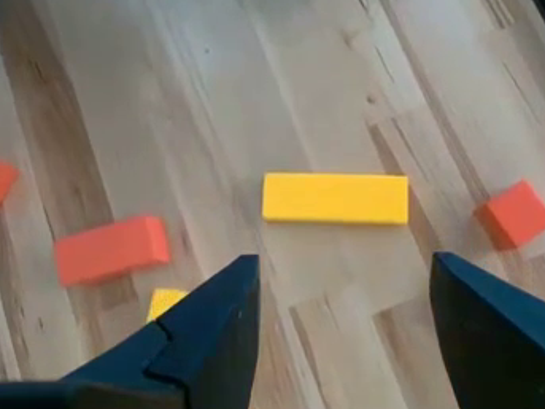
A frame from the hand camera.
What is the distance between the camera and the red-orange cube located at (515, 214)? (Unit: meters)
0.297 m.
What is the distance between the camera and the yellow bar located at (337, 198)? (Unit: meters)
0.322 m.
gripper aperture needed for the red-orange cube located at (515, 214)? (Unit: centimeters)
3.6 cm.
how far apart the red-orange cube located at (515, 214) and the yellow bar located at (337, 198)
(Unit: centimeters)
10.5 cm.
